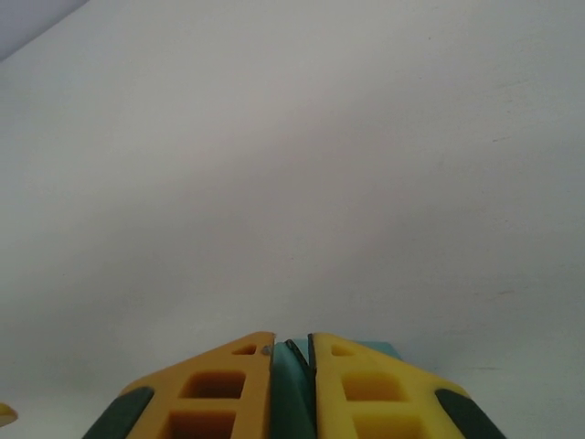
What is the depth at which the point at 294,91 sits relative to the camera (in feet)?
0.890

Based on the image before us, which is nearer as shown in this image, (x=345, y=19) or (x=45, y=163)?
(x=345, y=19)

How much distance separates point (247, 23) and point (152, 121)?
132mm

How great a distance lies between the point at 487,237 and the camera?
17.6 centimetres

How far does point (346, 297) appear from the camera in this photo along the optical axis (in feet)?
0.661

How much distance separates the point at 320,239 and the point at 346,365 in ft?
0.491

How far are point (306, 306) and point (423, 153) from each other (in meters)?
0.113

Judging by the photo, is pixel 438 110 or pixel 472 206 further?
pixel 438 110

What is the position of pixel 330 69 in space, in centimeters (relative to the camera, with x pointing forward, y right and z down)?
(26.1, 2.6, -11.0)

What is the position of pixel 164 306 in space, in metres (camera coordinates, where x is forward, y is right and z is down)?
(0.269, -0.098, 0.066)

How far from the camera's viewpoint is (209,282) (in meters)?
0.254

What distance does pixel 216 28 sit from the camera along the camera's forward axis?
1.150 feet

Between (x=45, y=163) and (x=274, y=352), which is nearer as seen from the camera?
(x=274, y=352)

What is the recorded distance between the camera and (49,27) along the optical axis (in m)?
0.581

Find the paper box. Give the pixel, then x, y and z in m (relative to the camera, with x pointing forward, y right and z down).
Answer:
(294, 389), at (0.081, 0.000, 0.039)

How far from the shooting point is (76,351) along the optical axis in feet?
0.997

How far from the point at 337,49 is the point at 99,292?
284 millimetres

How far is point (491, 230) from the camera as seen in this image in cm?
17.6
